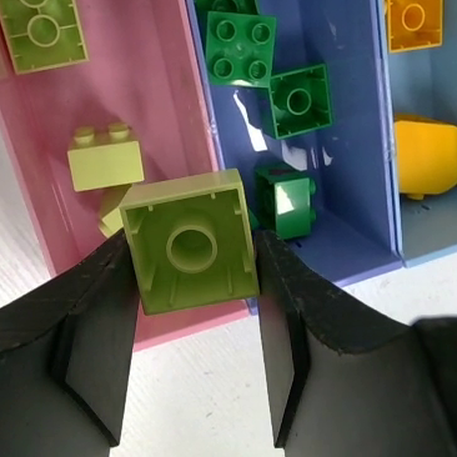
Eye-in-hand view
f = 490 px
### Is the yellow-green lego at (105, 160) too wide for the jaws at an opening of 3 inches?
1) Yes
2) No
2

### In screen terms, is the pink tray at (139, 80) up or down from the yellow-green lego at (105, 160)?
1) up
2) down
1

